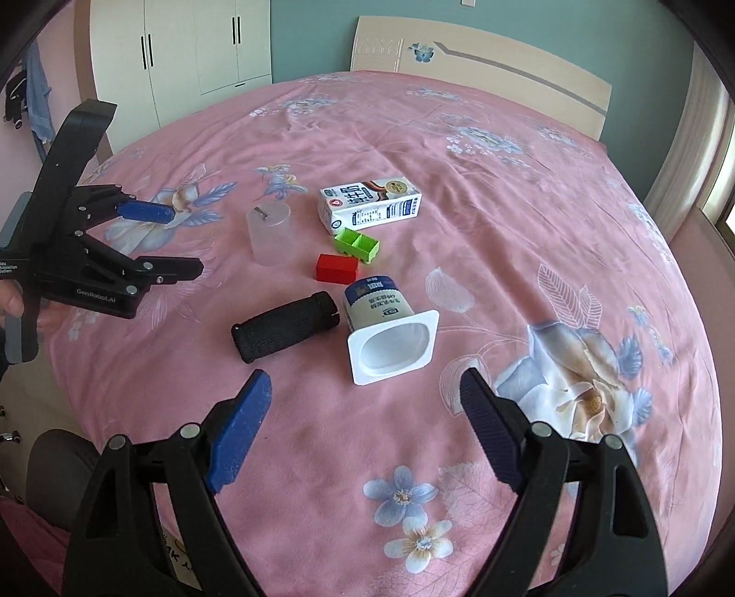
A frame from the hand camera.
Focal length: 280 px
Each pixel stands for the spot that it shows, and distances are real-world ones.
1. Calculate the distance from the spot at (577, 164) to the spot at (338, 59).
1.967 m
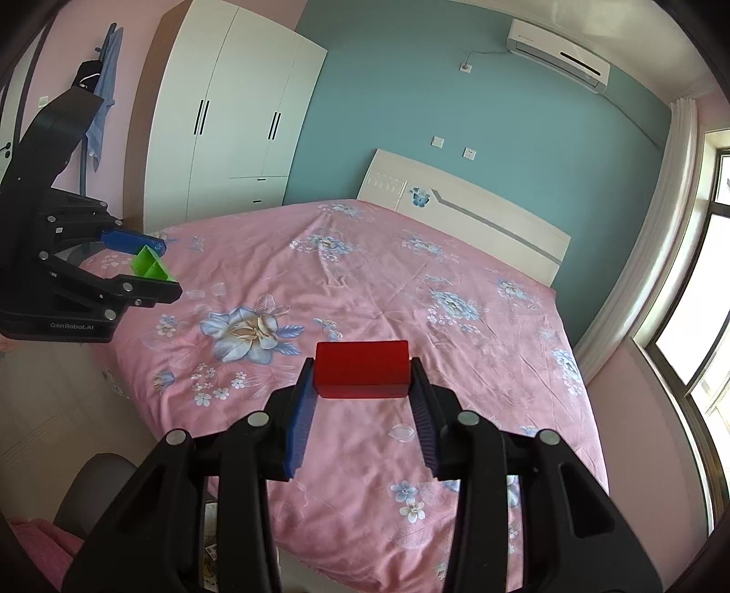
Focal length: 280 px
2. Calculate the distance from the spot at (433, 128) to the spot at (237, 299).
2.115 m
